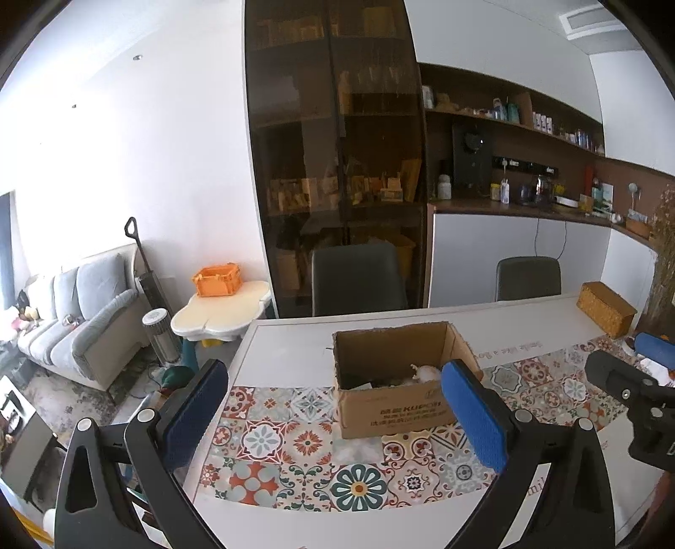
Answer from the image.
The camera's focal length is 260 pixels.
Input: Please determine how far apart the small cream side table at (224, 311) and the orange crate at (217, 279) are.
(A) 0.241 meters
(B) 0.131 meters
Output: (A) 0.241 meters
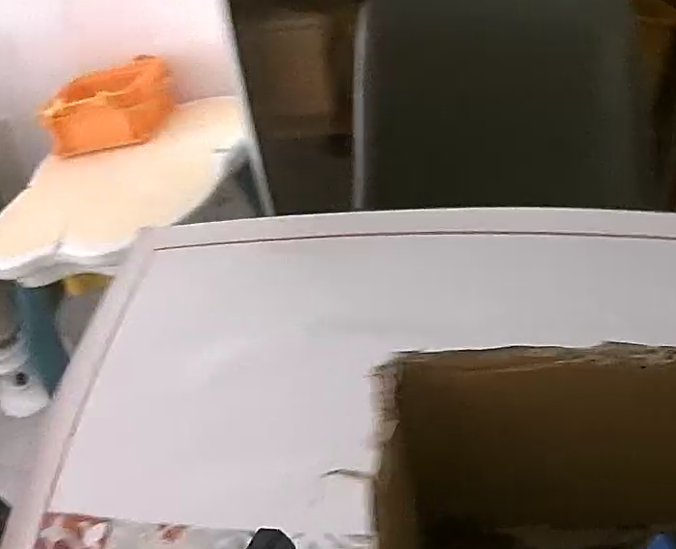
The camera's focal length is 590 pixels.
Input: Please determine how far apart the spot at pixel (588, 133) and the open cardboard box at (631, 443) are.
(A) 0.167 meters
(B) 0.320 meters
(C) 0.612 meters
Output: (C) 0.612 meters
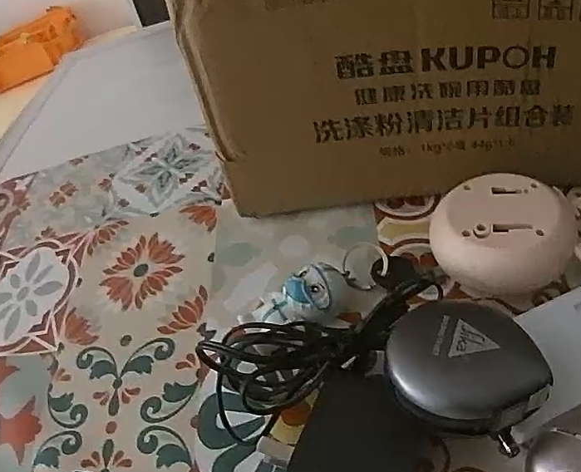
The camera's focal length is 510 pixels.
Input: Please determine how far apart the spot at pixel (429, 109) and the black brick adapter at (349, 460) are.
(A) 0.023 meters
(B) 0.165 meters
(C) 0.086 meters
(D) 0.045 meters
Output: (B) 0.165 meters
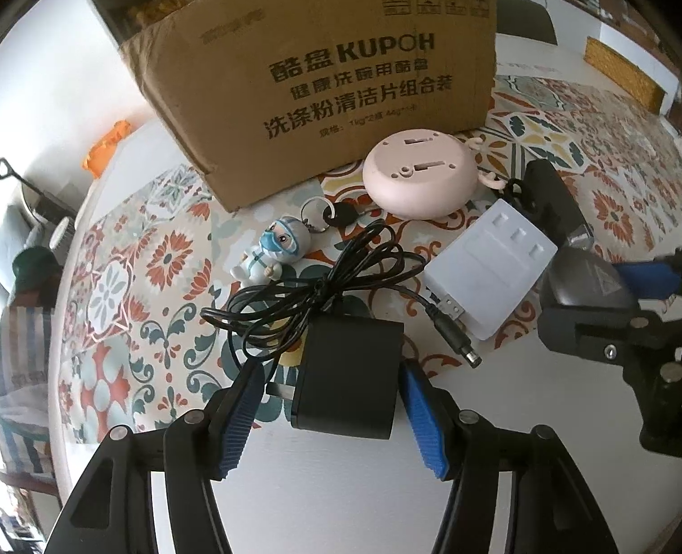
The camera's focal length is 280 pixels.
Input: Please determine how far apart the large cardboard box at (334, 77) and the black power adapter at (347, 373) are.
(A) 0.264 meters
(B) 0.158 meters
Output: (B) 0.158 meters
